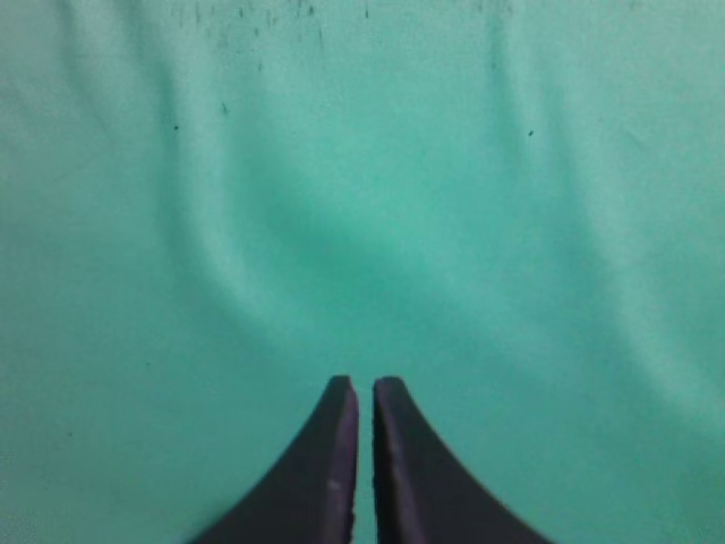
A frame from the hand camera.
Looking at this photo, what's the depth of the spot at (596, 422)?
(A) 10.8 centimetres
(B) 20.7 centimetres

B

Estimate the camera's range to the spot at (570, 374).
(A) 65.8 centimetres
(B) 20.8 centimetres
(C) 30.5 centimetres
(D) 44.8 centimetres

B

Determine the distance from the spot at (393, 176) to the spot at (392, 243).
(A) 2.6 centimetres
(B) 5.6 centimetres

A

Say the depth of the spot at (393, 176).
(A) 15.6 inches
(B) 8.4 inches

B

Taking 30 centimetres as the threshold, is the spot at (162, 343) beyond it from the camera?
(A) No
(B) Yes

A

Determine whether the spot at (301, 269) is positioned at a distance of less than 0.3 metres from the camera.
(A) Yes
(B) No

A

